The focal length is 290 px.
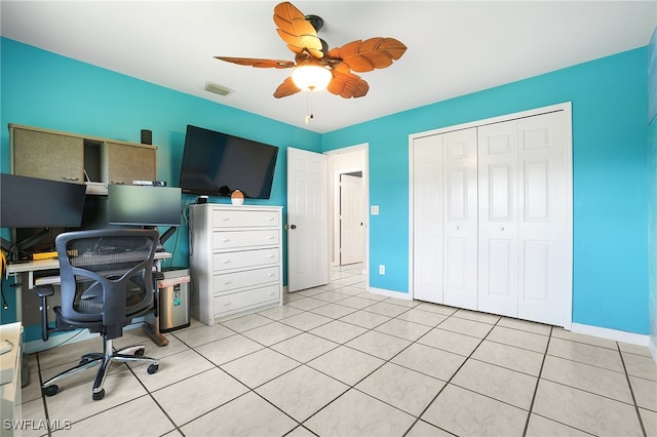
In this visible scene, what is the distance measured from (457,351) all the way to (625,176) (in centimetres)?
213

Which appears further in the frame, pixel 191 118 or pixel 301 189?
pixel 301 189

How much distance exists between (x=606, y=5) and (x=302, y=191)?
354cm

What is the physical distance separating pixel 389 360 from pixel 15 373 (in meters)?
2.05

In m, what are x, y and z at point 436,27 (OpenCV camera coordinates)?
(0.83, -1.47, 2.22)

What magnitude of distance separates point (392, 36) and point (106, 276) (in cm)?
273

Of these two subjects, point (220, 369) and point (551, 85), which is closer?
point (220, 369)

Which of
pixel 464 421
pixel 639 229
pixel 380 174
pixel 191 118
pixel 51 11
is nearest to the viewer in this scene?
pixel 464 421

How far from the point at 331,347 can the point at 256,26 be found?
2635 mm

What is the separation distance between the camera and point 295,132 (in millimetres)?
4605

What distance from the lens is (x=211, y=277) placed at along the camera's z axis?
3.01 m

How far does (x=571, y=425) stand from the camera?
1.53 m

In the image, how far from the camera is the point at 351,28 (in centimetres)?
221

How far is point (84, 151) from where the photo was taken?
2.62 metres

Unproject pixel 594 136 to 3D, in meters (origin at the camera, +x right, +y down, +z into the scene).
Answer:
(2.46, -0.75, 2.68)

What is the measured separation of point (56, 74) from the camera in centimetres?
254

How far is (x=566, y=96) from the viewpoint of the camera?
9.24 ft

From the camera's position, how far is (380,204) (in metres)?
4.24

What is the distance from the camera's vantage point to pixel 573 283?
2.78 m

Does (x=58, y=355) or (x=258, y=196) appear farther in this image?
(x=258, y=196)

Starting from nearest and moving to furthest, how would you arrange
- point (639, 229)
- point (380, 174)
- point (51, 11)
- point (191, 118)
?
1. point (51, 11)
2. point (639, 229)
3. point (191, 118)
4. point (380, 174)

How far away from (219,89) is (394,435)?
3.48 metres

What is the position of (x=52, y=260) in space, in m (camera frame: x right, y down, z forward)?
(-2.10, 0.32, 2.21)
